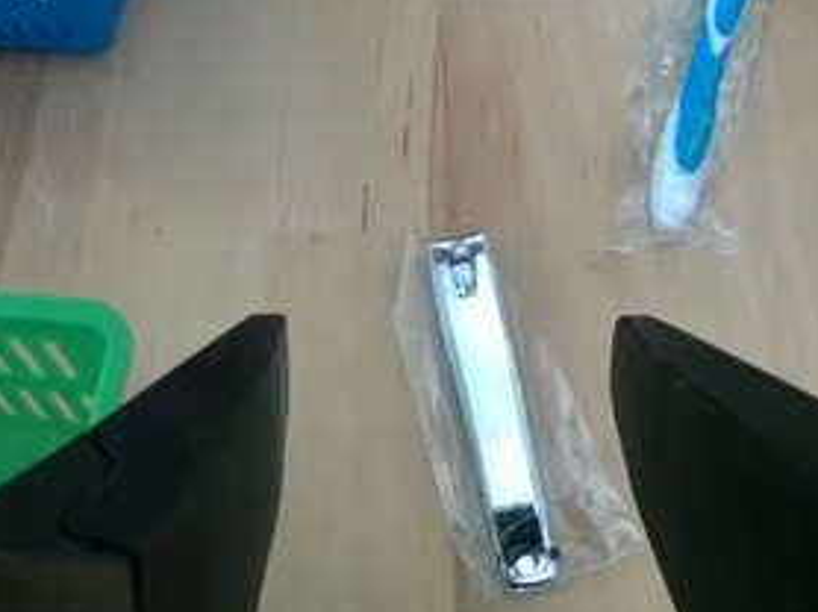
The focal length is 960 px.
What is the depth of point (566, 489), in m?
0.207
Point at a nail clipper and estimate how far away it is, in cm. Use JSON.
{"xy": [486, 410], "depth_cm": 20.9}
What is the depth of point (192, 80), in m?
0.263
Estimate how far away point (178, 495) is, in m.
0.067
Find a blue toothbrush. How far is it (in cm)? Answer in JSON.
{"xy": [713, 13], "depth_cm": 25.4}
